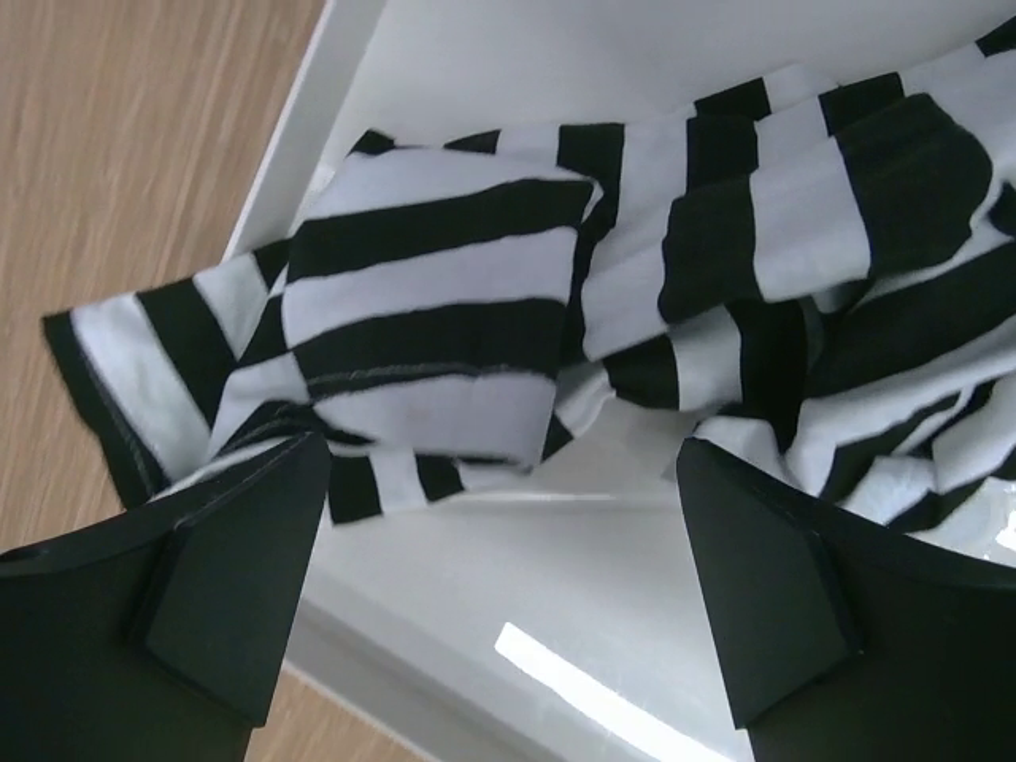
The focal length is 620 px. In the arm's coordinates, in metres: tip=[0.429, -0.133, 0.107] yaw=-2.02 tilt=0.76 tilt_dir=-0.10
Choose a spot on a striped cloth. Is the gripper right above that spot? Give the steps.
Striped cloth: pixel (778, 261)
Going straight down, the gripper lands at: (498, 455)
Gap right in the image: about 0.058 m
Gap up in the image: about 0.045 m
Image right, in the arm's axes = (cos(yaw), sin(yaw)) = (cos(-2.02), sin(-2.02)) = (-0.434, -0.901)
Image up, in the arm's axes = (-sin(yaw), cos(yaw)) = (0.901, -0.434)
Move = gap right * image right + gap up * image up = 0.058 * (-0.434, -0.901) + 0.045 * (0.901, -0.434) = (0.015, -0.072) m
Goal = tip + move = (0.429, -0.133) + (0.015, -0.072) = (0.444, -0.205) m
Distance to move = sqrt(0.015^2 + (-0.072)^2) = 0.074 m
Lined up (within 0.02 m)? 0.074 >= 0.02, so no
